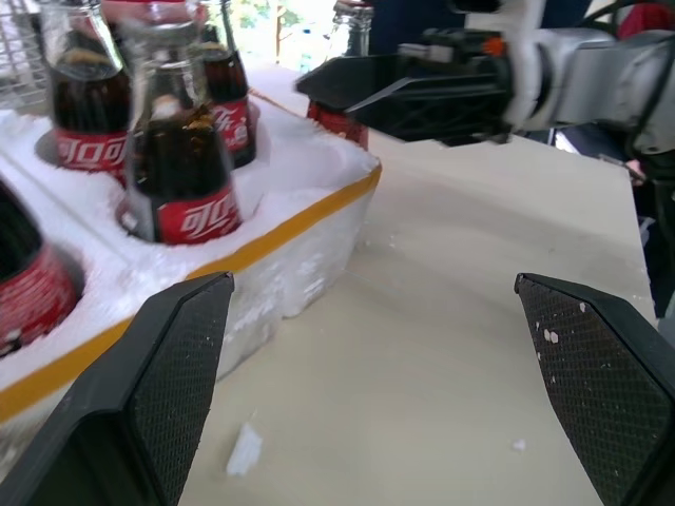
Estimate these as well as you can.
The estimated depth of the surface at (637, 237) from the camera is 440 mm.
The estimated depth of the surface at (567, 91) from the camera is 241 mm.
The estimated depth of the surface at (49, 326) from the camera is 158 mm.
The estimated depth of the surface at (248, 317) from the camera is 232 mm.
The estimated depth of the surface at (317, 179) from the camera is 263 mm.
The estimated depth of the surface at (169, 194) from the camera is 189 mm.
